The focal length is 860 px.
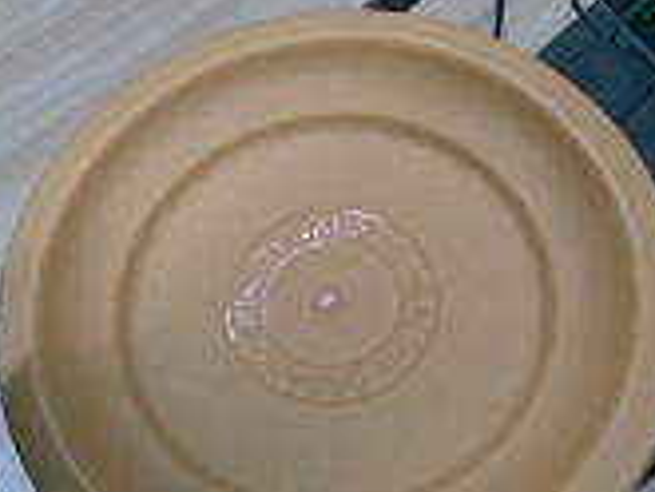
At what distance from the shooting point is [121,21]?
0.976 ft

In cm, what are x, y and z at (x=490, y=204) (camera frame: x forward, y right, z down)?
(10.7, 2.0, -0.5)

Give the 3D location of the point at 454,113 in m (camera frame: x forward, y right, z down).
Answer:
(0.111, 0.016, -0.017)

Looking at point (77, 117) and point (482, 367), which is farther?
point (77, 117)

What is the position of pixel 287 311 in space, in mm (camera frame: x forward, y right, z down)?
(104, -5, 8)

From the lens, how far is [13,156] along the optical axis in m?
0.275

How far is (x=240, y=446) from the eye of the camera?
9.6 centimetres

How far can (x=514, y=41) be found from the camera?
0.916 feet

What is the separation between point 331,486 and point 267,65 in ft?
0.182

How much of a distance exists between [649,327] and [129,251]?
61 millimetres

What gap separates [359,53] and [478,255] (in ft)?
0.103

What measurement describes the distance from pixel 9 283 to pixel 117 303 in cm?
1.3

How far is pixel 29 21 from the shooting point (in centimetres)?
30.1

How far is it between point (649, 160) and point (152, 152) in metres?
0.174

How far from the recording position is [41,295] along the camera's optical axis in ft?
0.328

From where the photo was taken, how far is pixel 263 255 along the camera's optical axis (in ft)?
0.353

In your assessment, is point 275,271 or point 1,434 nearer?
point 275,271

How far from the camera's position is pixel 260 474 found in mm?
94

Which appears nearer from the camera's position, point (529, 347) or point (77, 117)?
point (529, 347)

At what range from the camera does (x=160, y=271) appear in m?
0.107

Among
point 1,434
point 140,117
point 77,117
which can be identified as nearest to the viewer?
point 140,117

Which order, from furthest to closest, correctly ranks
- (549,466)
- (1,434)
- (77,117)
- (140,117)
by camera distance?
(77,117)
(1,434)
(140,117)
(549,466)
